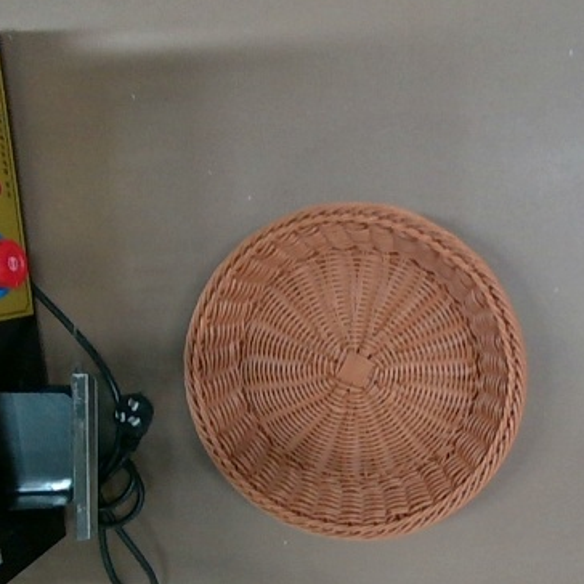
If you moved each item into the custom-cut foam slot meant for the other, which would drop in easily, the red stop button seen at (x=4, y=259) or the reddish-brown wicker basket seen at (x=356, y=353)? the red stop button
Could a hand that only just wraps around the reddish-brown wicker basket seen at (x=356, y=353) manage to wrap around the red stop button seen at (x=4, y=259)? yes
